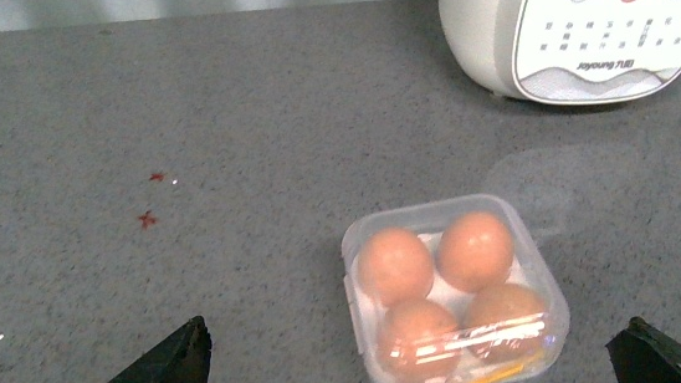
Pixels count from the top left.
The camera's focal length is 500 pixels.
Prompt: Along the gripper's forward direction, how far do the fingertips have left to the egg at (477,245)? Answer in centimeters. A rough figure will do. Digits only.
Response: 15

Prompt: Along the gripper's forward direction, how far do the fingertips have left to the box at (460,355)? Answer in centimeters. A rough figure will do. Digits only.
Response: 9

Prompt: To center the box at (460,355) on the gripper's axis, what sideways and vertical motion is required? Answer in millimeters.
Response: right 35 / down 91

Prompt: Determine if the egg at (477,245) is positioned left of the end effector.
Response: No

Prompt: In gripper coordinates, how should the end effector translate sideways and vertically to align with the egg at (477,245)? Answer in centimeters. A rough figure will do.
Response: right 5 / down 7

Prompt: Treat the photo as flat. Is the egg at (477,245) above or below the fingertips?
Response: Above

